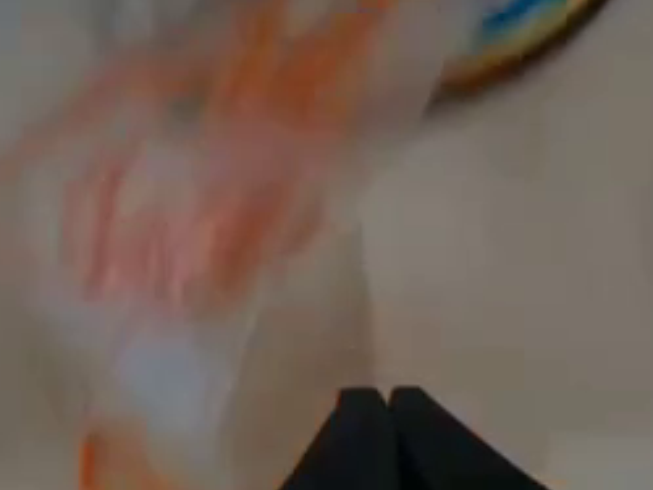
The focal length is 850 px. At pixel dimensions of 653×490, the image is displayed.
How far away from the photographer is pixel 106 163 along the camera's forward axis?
0.977ft

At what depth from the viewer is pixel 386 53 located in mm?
312

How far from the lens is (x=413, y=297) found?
261mm

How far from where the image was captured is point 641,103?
29.1 centimetres

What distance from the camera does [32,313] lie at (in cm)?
26.9

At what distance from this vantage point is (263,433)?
242 millimetres

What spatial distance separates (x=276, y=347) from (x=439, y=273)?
0.055 meters

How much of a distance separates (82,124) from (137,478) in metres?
0.135

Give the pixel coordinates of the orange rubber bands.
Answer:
(187, 226)

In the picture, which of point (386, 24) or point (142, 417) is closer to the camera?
point (142, 417)

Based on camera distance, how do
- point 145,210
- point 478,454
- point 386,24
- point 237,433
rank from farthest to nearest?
point 386,24
point 145,210
point 237,433
point 478,454

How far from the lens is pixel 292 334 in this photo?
0.258 metres

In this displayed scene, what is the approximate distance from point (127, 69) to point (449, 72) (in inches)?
4.70

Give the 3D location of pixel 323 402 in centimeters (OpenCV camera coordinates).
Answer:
(-0.1, 4.6, 24.5)

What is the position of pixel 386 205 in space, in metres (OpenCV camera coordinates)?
(0.020, -0.013, 0.279)

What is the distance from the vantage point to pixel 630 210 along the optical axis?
0.884 ft

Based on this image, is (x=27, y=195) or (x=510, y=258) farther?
(x=27, y=195)

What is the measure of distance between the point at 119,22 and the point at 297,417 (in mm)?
178
